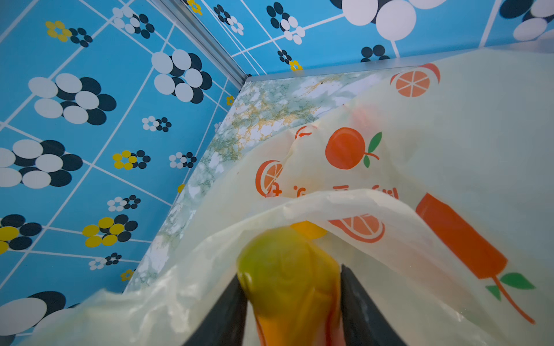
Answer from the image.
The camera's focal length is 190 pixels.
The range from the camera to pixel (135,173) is 50.4 cm.
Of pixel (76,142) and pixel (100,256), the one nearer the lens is pixel (76,142).
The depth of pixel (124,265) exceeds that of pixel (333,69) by 13.5 cm.
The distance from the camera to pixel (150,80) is 48.5 cm.
